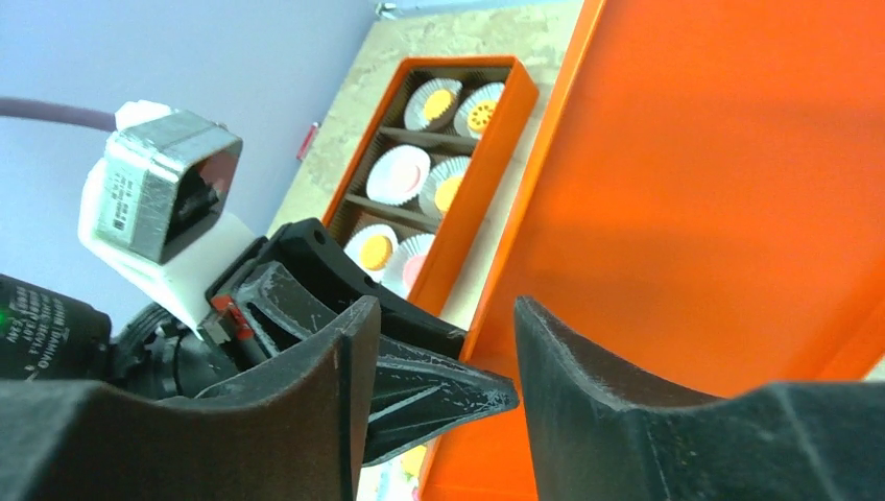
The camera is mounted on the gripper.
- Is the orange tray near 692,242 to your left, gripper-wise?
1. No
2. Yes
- 1
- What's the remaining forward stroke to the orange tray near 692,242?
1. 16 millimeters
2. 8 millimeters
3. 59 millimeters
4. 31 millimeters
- 4
